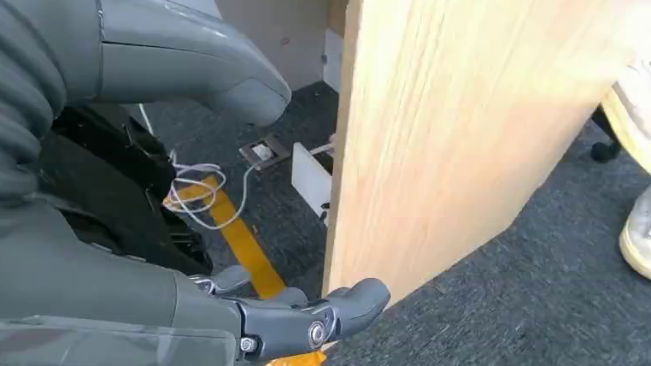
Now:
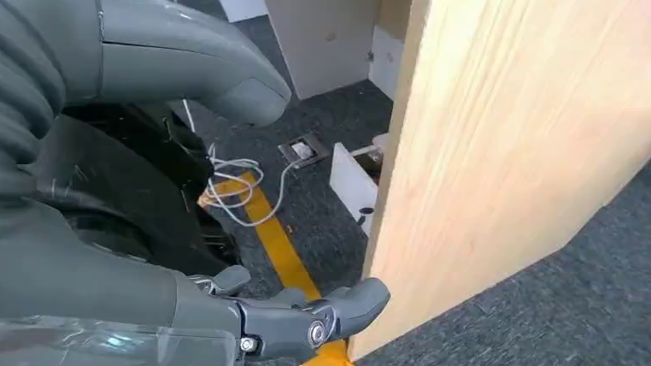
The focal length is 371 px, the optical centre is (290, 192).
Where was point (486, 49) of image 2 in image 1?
[416, 47]
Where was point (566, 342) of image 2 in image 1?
[514, 313]
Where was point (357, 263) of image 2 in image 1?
[321, 257]
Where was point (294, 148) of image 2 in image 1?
[254, 150]
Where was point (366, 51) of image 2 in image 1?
[319, 54]
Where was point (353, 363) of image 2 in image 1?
[323, 353]
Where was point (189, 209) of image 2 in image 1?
[154, 210]
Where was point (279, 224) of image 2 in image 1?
[244, 225]
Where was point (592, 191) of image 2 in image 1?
[526, 174]
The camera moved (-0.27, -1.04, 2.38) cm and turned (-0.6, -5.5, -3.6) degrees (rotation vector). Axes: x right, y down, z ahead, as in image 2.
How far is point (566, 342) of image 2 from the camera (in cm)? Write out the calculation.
Same point in image 1: (514, 313)
Lens distortion: small
Without the rotation = (514, 313) rotated by (0.6, 5.5, 3.6) degrees = (556, 332)
Shift in x = 556 - 566 = -10 px
Pixels from centre = 556 - 290 = 266 px
Depth = (focal length * move right - pixels from centre * move ahead) / shift = (371 * (-0.27) - 266 * 2.38) / (-10) = (-100.17 - 633.08) / (-10) = -733.25 / (-10) = 73.3 cm
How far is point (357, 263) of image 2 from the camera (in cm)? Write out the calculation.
Same point in image 1: (321, 257)
Lens distortion: small
Without the rotation = (321, 257) rotated by (0.6, 5.5, 3.6) degrees = (353, 257)
Shift in y = 257 - 263 = -6 px, too small to triangulate
Estimated depth ≈ 86.5 cm
